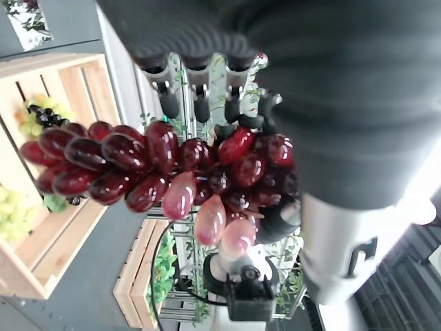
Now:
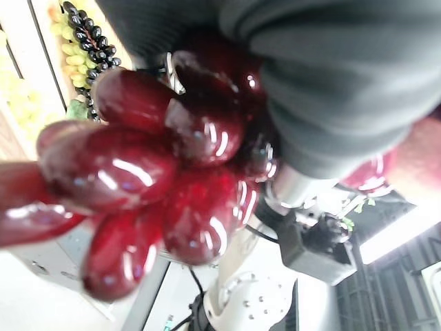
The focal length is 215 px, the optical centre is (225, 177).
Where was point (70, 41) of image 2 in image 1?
[40, 136]
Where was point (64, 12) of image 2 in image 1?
[31, 112]
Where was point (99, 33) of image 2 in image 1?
[67, 123]
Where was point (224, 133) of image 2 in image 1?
moved
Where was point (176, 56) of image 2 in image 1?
moved
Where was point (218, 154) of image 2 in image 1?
moved
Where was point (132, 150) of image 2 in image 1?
moved
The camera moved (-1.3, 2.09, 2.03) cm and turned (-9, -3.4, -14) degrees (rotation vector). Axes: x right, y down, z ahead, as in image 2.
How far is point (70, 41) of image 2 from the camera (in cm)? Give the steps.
Match in image 1: (40, 136)
Lens distortion: small
With the camera's turn undone = (40, 136) rotated by (9, 3.4, 14) degrees = (70, 59)
Disparity in y = 59 − 41 = 18 px
Pixels from centre = 59 − 177 = -118 px
Depth = (focal length × move down − pixels from centre × move ahead) ÷ disparity = (215 × 2.09 − (-118) × 2.03) ÷ 18 = (449.35 − (-239.54)) ÷ 18 = 688.89 ÷ 18 = 38.3 cm
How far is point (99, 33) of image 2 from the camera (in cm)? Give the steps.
Match in image 1: (67, 123)
Lens distortion: small
With the camera's turn undone = (67, 123) rotated by (9, 3.4, 14) degrees = (98, 52)
Disparity in y = 52 − 33 = 19 px
Pixels from centre = 52 − 177 = -125 px
Depth = (focal length × move down − pixels from centre × move ahead) ÷ disparity = (215 × 2.09 − (-125) × 2.03) ÷ 19 = (449.35 − (-253.75)) ÷ 19 = 703.1 ÷ 19 = 37.0 cm
